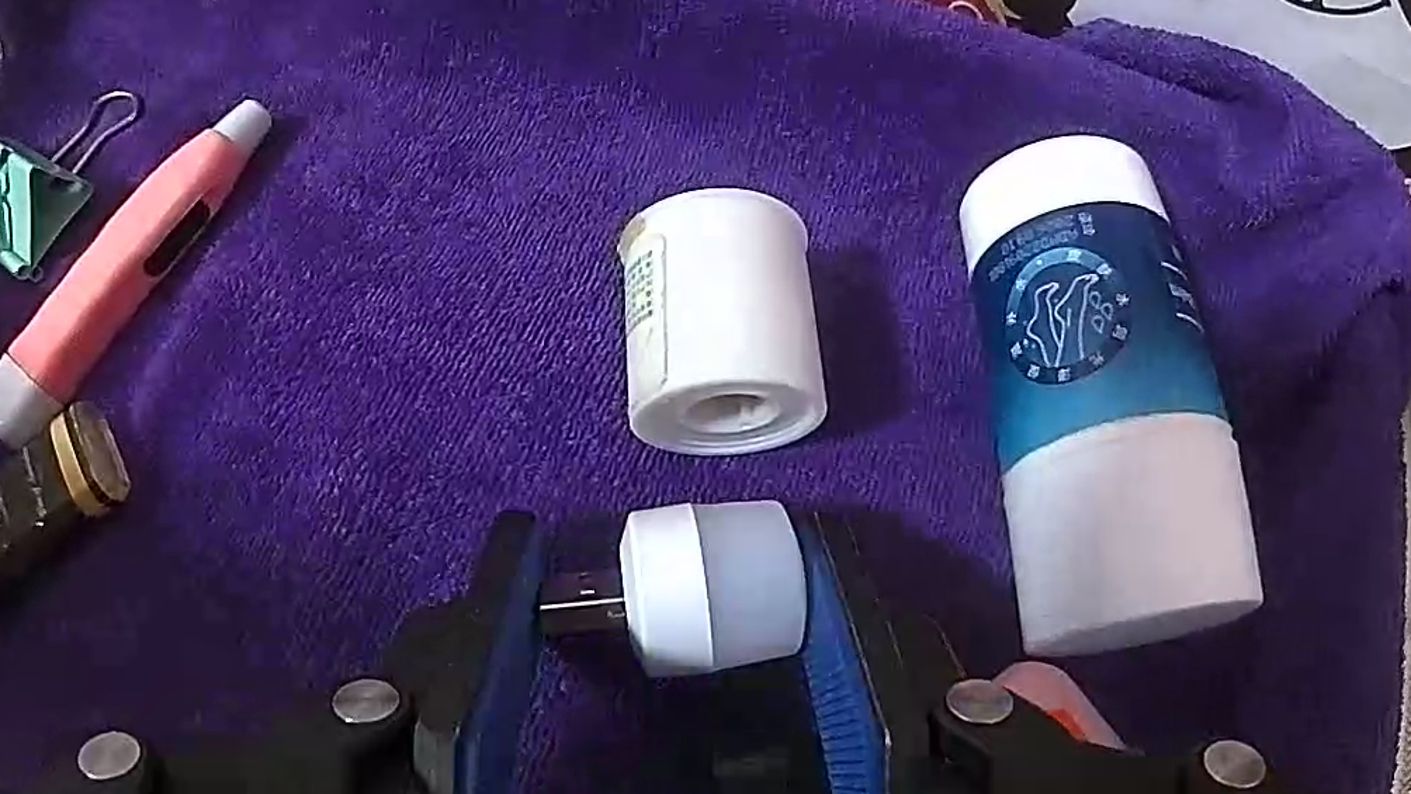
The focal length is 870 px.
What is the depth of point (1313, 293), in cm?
11.8
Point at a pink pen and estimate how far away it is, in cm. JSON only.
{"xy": [40, 373], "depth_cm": 13.2}
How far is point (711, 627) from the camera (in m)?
0.104
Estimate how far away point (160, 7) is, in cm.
17.9
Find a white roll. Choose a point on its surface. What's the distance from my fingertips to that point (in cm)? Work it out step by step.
Where the fingertips would meet: pixel (679, 554), depth ≈ 12.9 cm
White roll: pixel (720, 322), depth ≈ 11.7 cm
Forward = object depth - fingertip depth = 11.7 - 12.9 = -1.2 cm
Right of the fingertips ≈ 0.5 cm
Down from the fingertips ≈ -3.6 cm
Straight-line distance = √(forward² + right² + down²) = √((-1.2)² + 0.5² + (-3.6)²) = 3.8 cm
